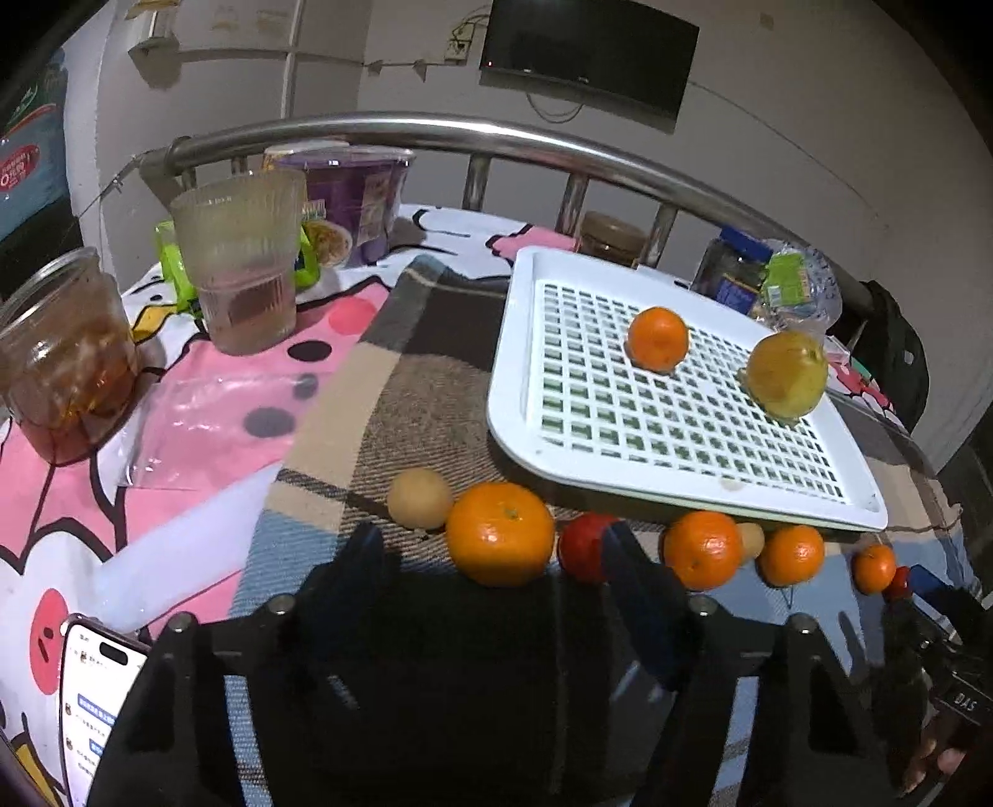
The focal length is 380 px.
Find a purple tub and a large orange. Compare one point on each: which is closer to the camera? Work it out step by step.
Purple tub: at (348, 187), depth ≈ 24.8 cm
Large orange: at (500, 534), depth ≈ 12.7 cm
Compare the depths: 12.7 < 24.8
Closer to the camera: large orange
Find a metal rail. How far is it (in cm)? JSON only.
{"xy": [435, 134], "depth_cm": 40.8}
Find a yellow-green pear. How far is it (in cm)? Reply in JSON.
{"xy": [787, 374], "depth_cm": 21.9}
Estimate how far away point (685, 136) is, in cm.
103.6
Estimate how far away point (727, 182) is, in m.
1.12
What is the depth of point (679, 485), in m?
0.15
